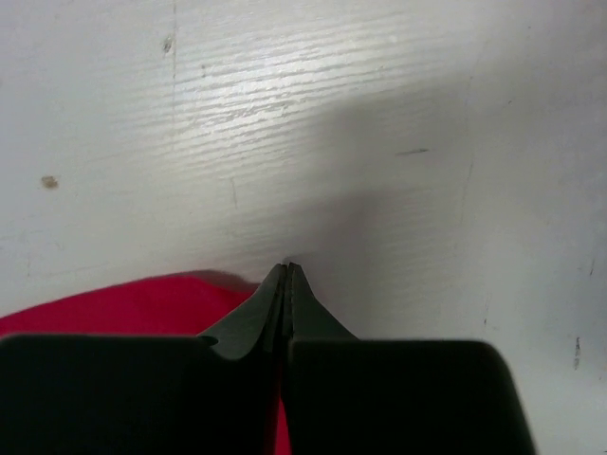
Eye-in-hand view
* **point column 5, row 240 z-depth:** 15.5 cm
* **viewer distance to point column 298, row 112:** 13.3 cm
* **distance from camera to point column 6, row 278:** 16.0 cm
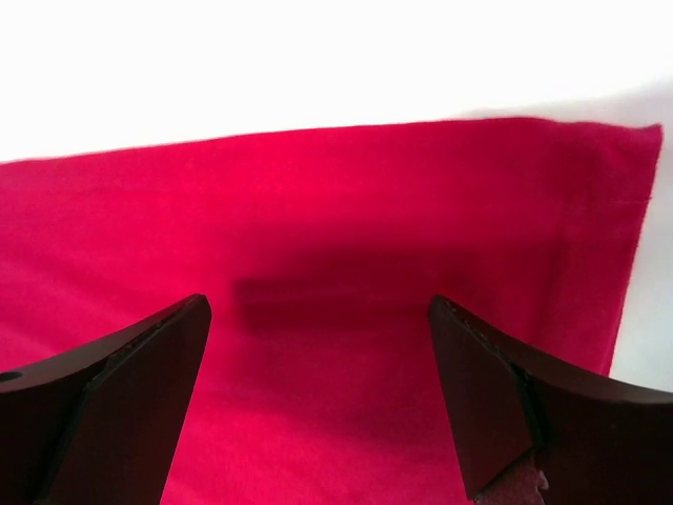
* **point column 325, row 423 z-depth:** 16.5 cm
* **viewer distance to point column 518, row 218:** 13.1 cm
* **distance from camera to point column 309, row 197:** 14.5 cm
